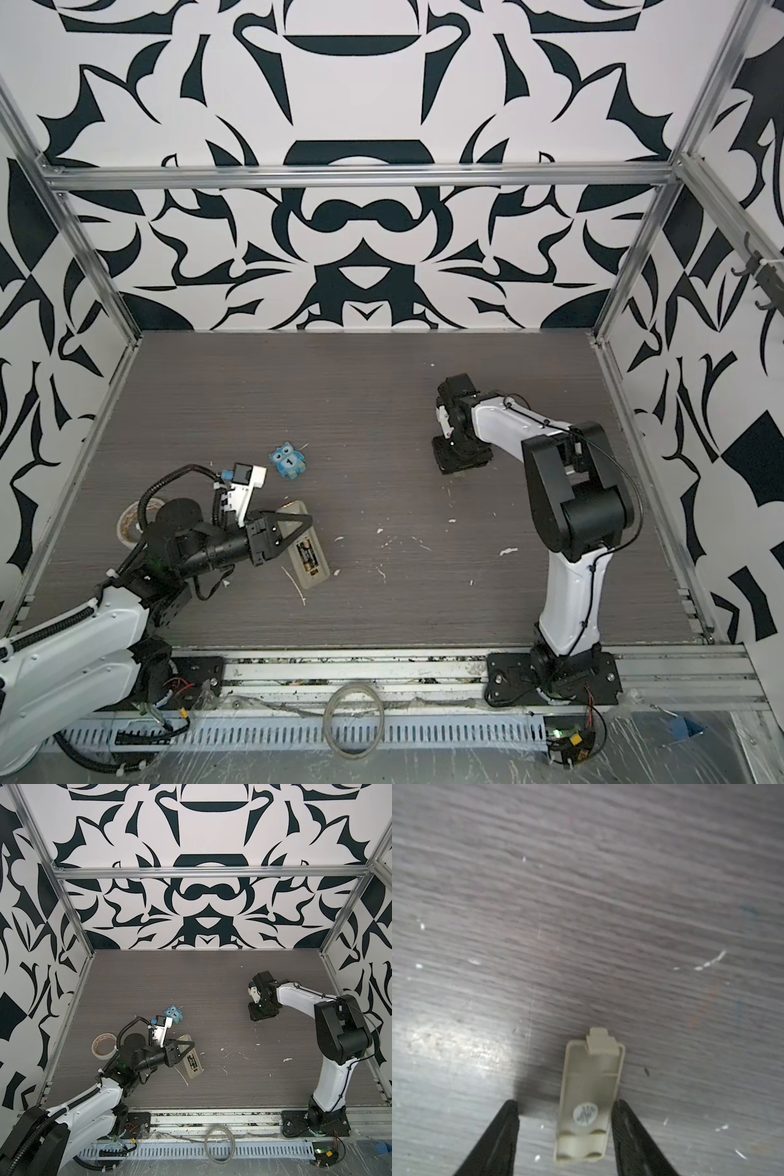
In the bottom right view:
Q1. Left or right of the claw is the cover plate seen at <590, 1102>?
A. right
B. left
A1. A

